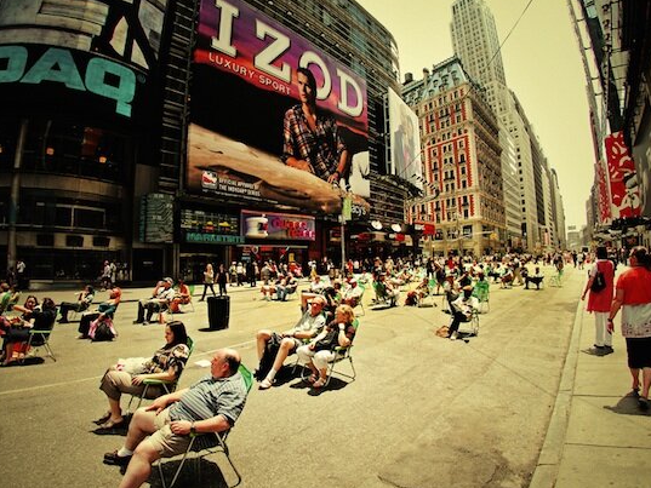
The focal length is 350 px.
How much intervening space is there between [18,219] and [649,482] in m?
33.5

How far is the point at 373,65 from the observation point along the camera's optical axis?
208 feet

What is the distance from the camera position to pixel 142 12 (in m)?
29.7

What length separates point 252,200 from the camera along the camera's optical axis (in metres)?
32.5

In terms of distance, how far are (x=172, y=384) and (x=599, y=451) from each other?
4538 mm

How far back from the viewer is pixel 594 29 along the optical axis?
37.4m

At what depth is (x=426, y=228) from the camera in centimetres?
6524

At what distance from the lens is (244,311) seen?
48.0 ft

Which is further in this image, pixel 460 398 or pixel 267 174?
pixel 267 174

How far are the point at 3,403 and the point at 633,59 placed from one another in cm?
3226

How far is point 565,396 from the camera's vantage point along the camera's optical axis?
194 inches

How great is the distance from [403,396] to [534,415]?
1.62 meters

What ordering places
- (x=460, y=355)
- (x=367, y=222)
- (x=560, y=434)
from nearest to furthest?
(x=560, y=434) → (x=460, y=355) → (x=367, y=222)

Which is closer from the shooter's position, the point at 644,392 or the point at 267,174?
the point at 644,392

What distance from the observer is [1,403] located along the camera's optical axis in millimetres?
4905

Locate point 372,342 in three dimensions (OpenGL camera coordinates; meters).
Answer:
(1.13, -2.37, -8.65)

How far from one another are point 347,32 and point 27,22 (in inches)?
1843

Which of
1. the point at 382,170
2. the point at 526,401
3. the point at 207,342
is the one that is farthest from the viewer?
the point at 382,170

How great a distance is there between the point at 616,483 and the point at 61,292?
27546 mm

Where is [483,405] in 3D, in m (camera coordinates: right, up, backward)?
(2.11, -2.16, -4.86)

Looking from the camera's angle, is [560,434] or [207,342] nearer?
[560,434]

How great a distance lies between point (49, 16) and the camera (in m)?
25.9

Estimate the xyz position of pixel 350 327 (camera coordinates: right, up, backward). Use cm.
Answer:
(43, -145, -621)
